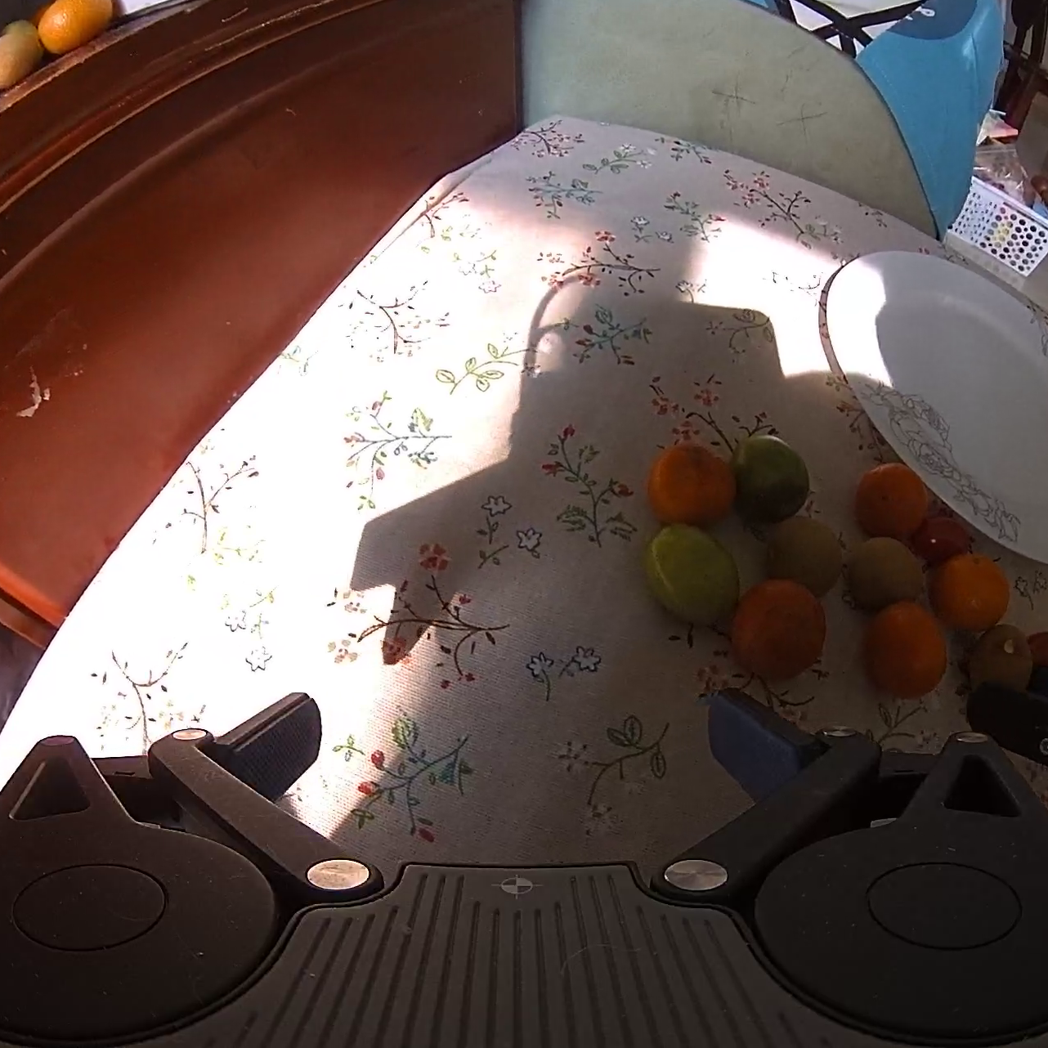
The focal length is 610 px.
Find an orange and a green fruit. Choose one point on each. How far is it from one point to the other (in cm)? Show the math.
Orange: at (906, 658), depth ≈ 16.8 cm
Green fruit: at (691, 573), depth ≈ 18.9 cm
Offset across the image ≈ 7.6 cm
Depth offset = 18.9 − 16.8 = 2.1 cm
Total distance = √(offset across the image² + depth offset²) = √(7.6² + 2.1²) = 7.9 cm
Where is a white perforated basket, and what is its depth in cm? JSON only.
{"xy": [996, 226], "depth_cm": 80.9}
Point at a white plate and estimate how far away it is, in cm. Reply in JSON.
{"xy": [960, 374], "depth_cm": 24.9}
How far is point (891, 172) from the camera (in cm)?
28.7
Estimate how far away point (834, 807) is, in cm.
7.4
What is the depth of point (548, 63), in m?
0.334
